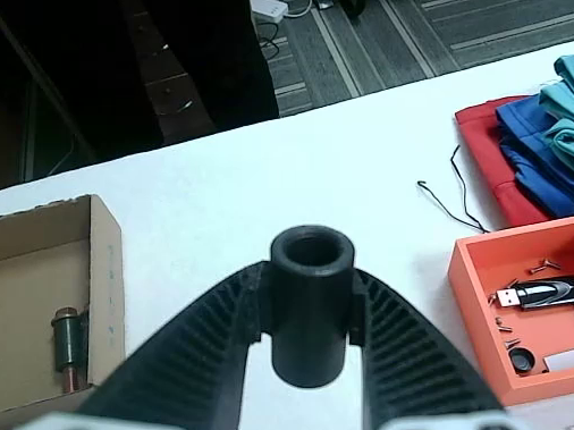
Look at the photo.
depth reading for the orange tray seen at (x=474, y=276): 322 mm
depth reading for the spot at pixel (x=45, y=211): 410 mm
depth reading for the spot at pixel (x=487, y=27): 1440 mm
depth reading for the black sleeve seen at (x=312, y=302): 122 mm
